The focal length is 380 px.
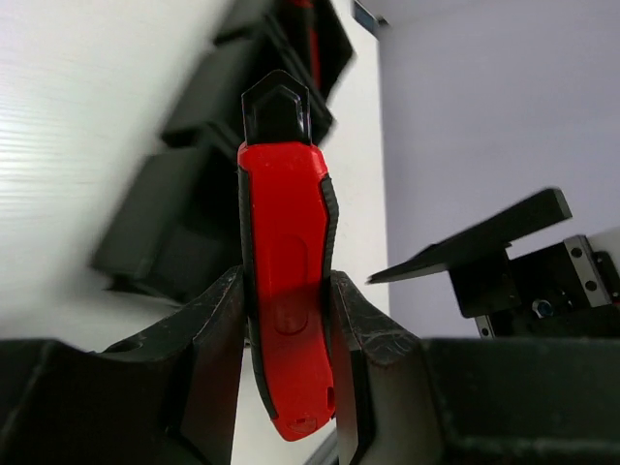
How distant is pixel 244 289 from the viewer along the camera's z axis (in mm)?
131

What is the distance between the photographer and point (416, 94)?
776 mm

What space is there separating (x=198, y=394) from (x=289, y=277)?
2.19 inches

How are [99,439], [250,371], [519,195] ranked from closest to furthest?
[99,439]
[250,371]
[519,195]

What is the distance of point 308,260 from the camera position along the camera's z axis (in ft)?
0.407

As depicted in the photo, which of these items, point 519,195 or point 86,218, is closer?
point 86,218

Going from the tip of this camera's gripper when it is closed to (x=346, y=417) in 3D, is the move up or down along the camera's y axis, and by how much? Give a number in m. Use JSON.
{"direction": "down", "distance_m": 0.024}

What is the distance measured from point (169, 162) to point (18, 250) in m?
0.110

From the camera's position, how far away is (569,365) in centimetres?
3.2

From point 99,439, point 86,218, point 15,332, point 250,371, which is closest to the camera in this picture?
point 99,439

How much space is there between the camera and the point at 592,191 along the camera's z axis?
25.56 inches

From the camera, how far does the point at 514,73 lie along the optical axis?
68.1cm

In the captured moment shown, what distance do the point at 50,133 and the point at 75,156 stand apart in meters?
0.020

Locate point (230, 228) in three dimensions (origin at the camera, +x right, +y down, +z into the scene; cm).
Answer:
(-7.4, -0.8, 39.0)

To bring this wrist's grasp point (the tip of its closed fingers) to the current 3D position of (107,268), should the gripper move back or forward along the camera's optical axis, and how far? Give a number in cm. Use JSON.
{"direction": "forward", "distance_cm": 10.5}

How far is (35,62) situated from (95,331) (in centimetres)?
18.7

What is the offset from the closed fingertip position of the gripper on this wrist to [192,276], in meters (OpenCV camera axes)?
(-0.097, 0.021, 0.202)

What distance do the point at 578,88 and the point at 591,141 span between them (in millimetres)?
93

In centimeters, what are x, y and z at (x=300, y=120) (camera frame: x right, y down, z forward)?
(-0.1, -3.5, 11.5)

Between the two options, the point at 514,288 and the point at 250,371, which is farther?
the point at 250,371

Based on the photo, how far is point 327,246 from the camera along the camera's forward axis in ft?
0.407

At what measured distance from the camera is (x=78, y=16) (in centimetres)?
26.4

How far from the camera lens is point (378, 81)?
0.737 m

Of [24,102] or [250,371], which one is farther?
[250,371]

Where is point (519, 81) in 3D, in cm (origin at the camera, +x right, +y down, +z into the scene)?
(39.2, -27.9, 68.0)

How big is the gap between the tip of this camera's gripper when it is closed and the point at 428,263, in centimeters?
12.6

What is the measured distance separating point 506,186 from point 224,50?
602mm
